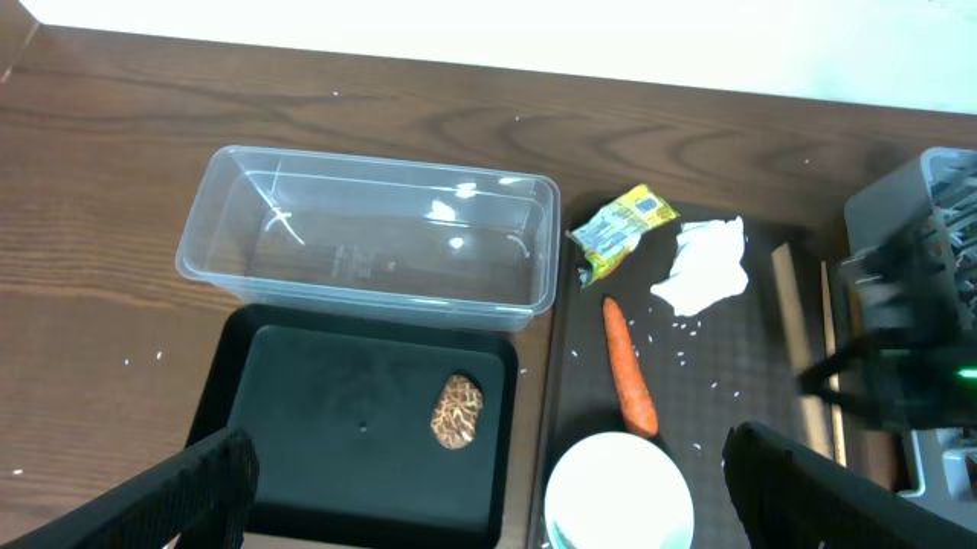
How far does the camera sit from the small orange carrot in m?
The small orange carrot sits about 0.443 metres away.
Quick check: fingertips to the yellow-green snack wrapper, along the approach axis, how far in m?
Something like 0.413 metres.
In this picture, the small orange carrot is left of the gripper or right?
I'm going with right.
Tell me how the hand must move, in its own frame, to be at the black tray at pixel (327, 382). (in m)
Using the gripper's own axes, the move from the fingertips to the black tray at pixel (327, 382) is 0.156 metres to the left, 0.225 metres down and 0.305 metres forward.
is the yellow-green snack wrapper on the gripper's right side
yes
